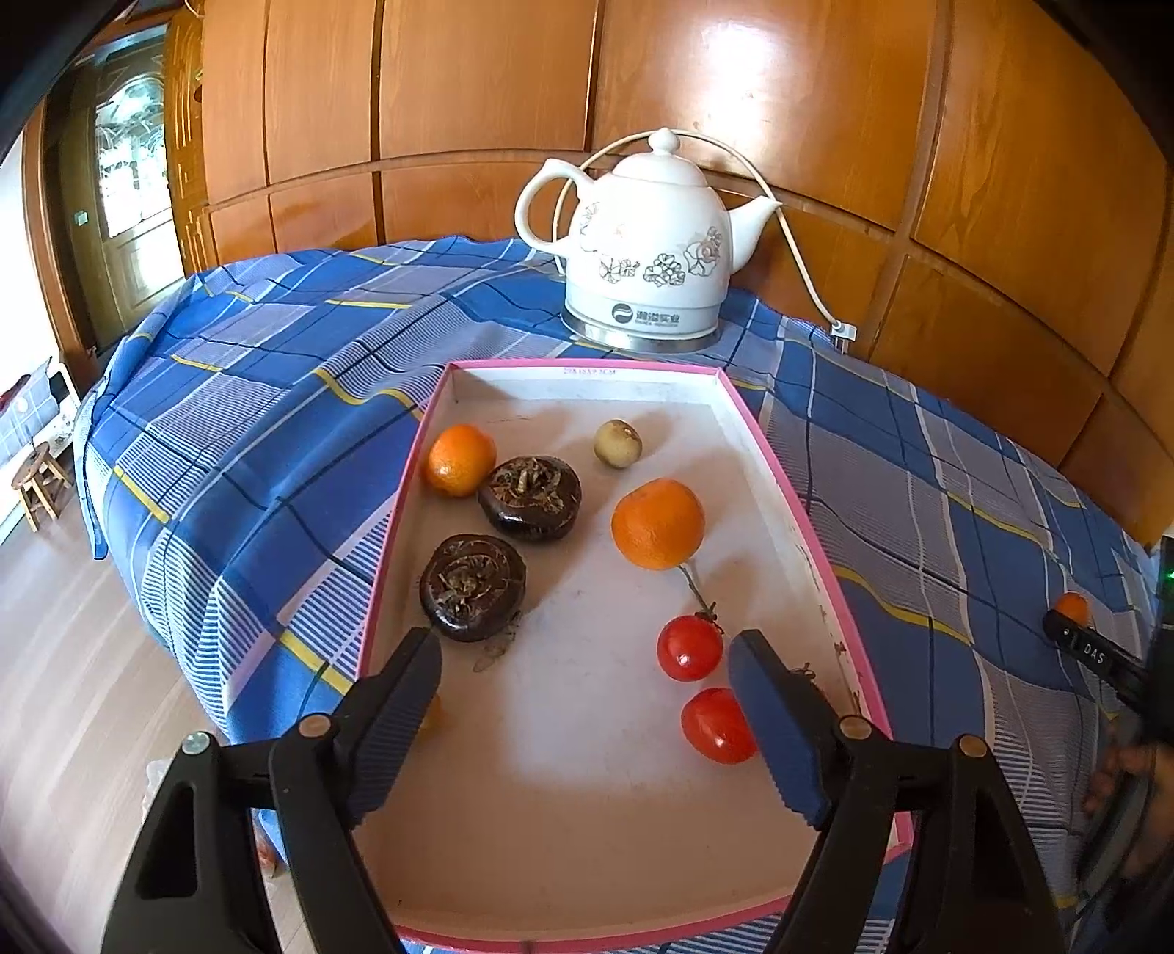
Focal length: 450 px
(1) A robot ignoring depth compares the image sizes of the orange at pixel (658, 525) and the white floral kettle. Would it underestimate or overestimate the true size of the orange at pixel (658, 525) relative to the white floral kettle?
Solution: overestimate
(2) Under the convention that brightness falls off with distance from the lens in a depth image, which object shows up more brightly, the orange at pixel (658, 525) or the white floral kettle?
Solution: the orange
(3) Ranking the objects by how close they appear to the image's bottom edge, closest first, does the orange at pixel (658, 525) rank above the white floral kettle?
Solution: yes
